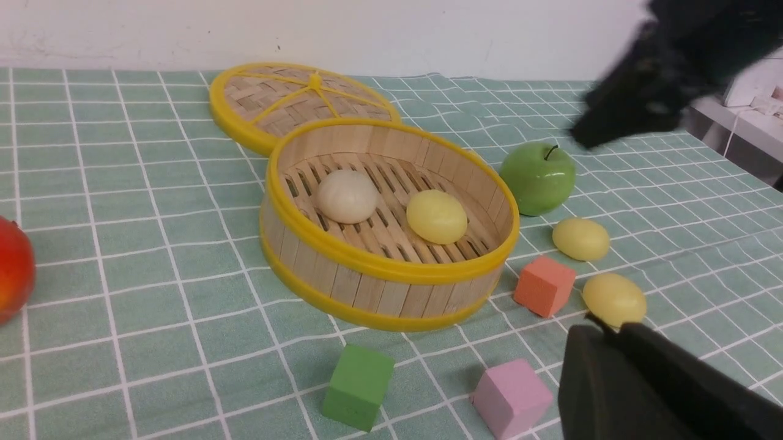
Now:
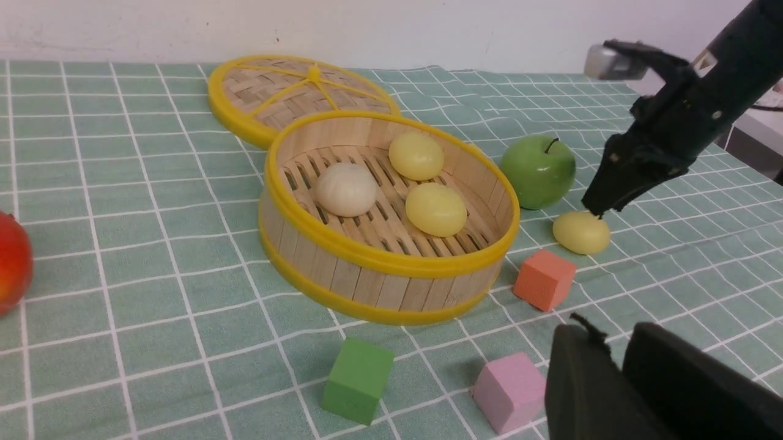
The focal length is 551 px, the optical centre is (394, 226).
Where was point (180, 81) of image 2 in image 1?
[181, 88]
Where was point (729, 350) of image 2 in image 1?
[729, 356]
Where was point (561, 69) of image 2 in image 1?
[561, 76]
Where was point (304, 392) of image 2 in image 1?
[305, 399]
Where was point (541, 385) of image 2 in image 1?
[544, 390]
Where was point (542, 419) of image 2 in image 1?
[542, 425]
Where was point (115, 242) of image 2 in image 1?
[117, 249]
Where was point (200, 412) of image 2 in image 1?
[201, 418]
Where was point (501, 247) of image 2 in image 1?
[501, 253]
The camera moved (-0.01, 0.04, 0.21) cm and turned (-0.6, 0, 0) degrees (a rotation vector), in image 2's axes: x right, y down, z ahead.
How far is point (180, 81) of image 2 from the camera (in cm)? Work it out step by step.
In image 1: (181, 88)
Lens distortion: small
With the camera's turn undone = (181, 88) rotated by (0.6, 0, 0) degrees = (180, 82)
Disparity in y = 82 - 81 = 1 px, too small to triangulate
Estimated depth ~ 62.5 cm
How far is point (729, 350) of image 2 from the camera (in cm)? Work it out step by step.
In image 1: (729, 356)
Lens distortion: small
With the camera's turn undone = (729, 356) rotated by (0.6, 0, 0) degrees = (728, 350)
Disparity in x = 728 - 729 = -1 px, too small to triangulate
Estimated depth ~ 51.0 cm
